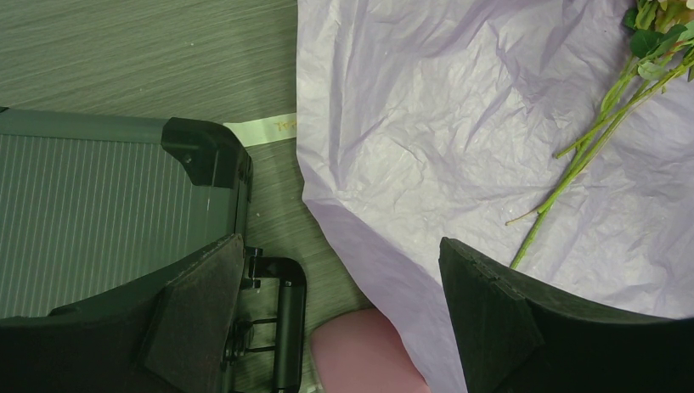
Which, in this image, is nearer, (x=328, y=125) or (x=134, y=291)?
(x=134, y=291)

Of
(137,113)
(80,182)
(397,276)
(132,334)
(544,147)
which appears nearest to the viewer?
(132,334)

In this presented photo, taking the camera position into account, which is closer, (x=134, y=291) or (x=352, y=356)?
(x=134, y=291)

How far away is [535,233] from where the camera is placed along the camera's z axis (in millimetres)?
384

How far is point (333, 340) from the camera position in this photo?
11.99 inches

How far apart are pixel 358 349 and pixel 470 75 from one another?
0.917 feet

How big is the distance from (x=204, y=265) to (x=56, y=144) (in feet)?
0.717

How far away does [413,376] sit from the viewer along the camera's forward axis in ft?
0.769

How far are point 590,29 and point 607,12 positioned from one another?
32 mm

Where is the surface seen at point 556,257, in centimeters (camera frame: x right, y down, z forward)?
(22.1, 6.5, 38.4)

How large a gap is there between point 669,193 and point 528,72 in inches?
8.18

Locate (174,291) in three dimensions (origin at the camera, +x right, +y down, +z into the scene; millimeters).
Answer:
(-42, 23, 89)

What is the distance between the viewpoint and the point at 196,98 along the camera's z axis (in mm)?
363

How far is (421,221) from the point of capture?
14.46 inches

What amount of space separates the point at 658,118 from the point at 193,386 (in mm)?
530

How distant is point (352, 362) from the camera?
0.260m

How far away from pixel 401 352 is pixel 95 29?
1.352ft

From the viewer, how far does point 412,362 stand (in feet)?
0.795

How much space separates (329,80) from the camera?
30.5 cm

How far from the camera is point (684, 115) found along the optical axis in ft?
1.383

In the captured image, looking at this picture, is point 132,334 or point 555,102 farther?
point 555,102

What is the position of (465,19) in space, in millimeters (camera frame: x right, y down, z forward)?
(106, -159, 328)

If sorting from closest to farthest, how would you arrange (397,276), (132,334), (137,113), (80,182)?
(132,334)
(80,182)
(397,276)
(137,113)
